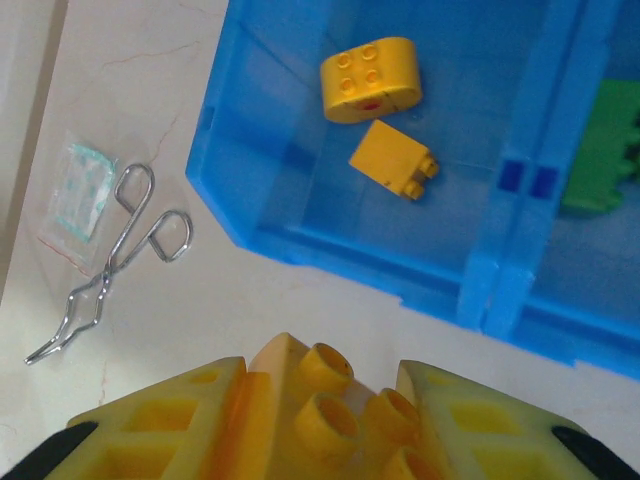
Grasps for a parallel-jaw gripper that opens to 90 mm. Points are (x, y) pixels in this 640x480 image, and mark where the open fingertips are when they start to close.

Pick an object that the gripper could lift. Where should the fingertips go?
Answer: [[42, 339], [54, 364]]

